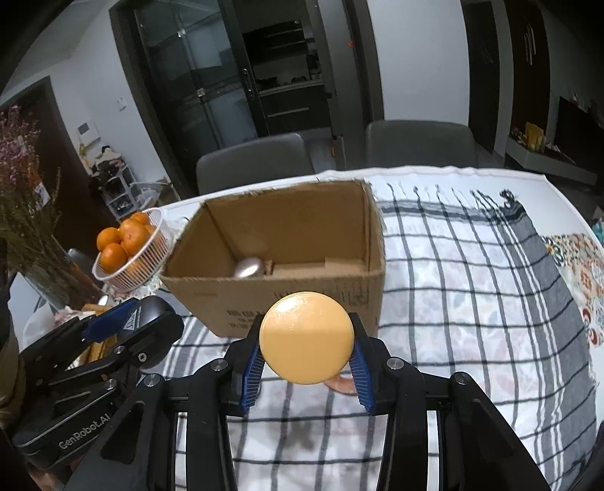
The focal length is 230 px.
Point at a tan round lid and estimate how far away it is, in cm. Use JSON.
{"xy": [307, 334], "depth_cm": 8.9}
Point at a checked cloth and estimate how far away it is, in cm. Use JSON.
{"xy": [476, 299], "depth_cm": 27.6}
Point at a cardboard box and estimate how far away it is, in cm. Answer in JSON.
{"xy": [317, 234], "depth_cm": 33.3}
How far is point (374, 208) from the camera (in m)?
0.217
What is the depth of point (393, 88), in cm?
97.1
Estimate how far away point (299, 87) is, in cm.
247.9
